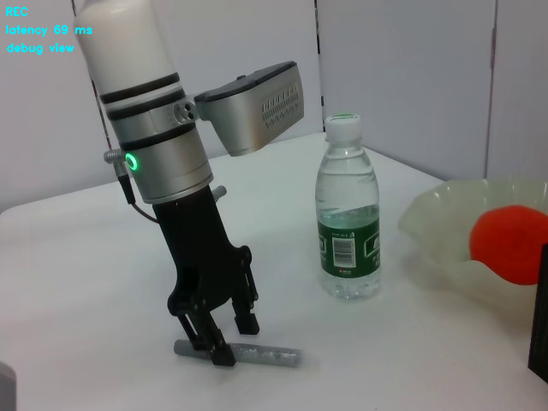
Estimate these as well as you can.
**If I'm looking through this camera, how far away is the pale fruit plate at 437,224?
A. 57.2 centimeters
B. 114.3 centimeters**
A

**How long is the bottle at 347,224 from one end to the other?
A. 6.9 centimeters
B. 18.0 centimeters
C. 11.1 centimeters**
B

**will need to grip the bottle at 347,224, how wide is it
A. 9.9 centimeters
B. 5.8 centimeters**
B

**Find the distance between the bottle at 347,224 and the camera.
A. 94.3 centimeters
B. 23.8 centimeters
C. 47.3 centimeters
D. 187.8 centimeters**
C

